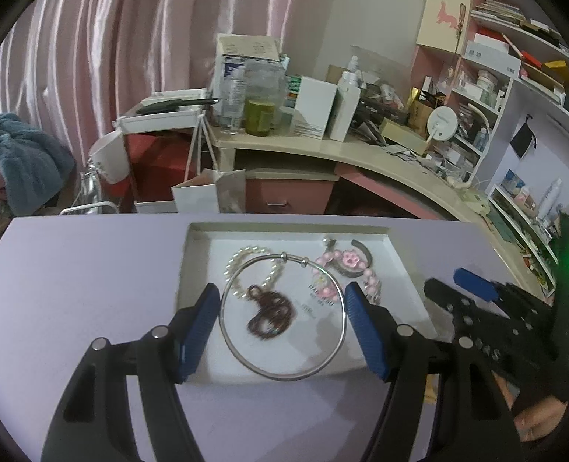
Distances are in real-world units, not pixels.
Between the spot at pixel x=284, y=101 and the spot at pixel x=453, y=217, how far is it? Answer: 26.3 in
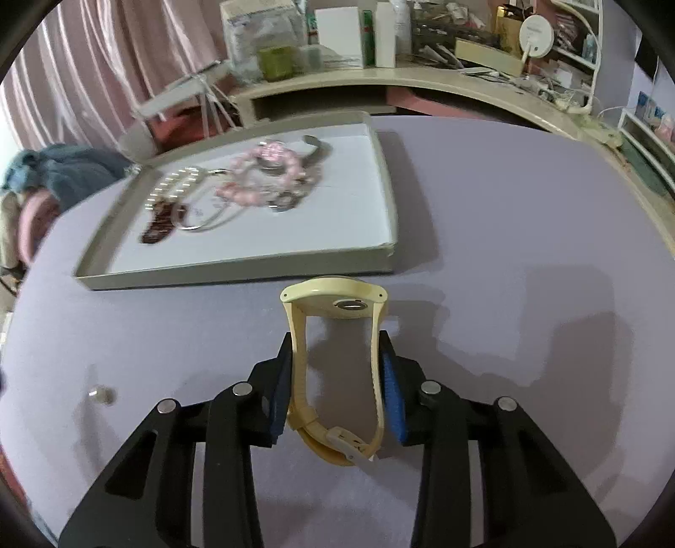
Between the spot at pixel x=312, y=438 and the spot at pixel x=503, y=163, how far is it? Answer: 11.2 in
